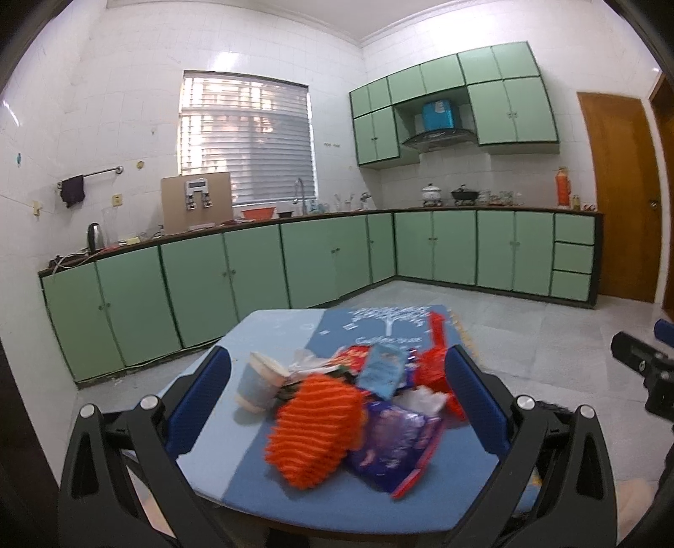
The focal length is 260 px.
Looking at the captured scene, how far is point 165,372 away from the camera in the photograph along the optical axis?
1253mm

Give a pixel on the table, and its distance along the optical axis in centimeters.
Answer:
(261, 324), 65.2 centimeters

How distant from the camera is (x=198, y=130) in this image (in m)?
1.759

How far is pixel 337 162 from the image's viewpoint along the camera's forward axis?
2845 millimetres

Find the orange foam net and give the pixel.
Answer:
(317, 429)

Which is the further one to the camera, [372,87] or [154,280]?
[372,87]

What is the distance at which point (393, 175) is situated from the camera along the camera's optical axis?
320.4 cm

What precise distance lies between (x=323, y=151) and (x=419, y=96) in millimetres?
1256

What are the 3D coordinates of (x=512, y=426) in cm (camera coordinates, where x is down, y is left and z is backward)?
(4.9, -5.7, -6.0)

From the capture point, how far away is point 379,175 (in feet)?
10.990

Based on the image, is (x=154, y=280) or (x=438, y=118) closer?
(x=154, y=280)

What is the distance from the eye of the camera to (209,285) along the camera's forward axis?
153.8 cm

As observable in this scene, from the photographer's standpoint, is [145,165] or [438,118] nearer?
[145,165]

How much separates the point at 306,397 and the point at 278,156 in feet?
8.360

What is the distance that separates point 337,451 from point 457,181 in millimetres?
2988

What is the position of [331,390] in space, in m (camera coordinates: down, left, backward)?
(0.109, 0.007, -0.230)

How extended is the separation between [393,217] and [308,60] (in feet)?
7.464

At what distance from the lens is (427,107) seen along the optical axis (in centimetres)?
228.8

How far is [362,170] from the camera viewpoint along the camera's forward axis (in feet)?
10.258
